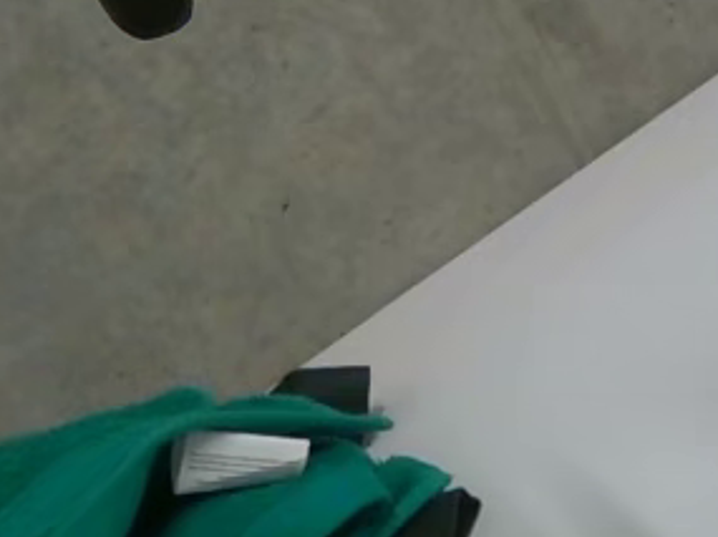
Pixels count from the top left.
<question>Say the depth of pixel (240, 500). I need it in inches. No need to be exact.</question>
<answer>15 in</answer>
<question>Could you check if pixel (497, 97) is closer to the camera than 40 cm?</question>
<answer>no</answer>
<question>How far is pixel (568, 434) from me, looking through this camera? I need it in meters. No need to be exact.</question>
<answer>0.41 m</answer>
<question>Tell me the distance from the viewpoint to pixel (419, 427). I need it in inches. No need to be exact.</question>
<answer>20 in</answer>
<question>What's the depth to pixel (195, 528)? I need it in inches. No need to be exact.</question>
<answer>15 in</answer>
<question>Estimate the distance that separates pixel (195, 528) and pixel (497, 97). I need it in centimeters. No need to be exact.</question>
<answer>43 cm</answer>
